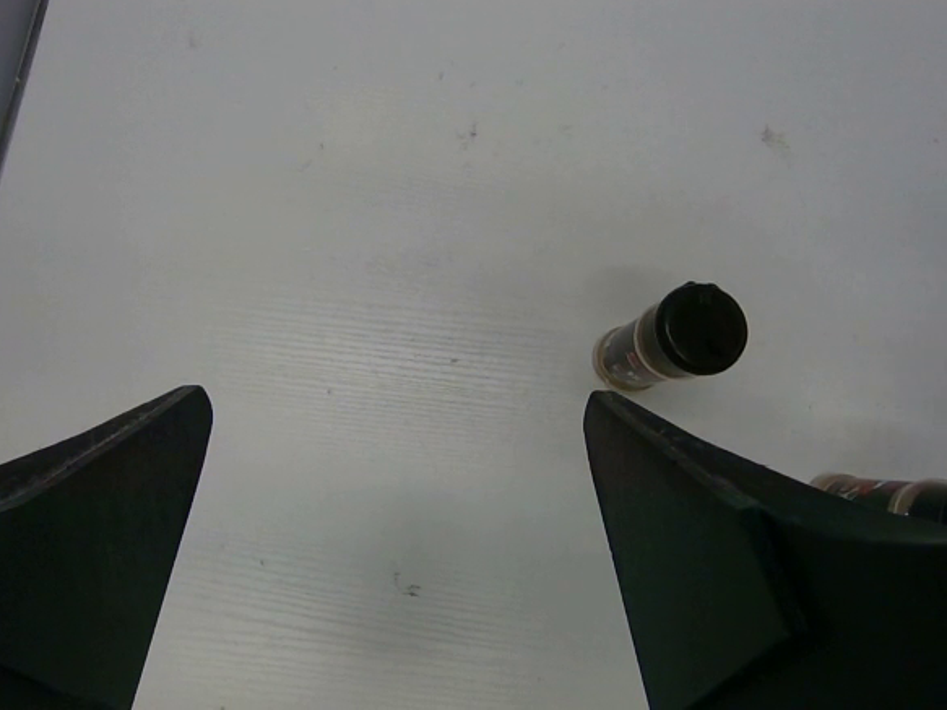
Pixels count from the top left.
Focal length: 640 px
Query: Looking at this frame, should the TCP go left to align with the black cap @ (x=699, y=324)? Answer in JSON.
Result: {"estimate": false}
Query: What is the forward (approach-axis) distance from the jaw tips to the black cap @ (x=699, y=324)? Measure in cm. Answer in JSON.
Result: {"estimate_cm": 9.4}
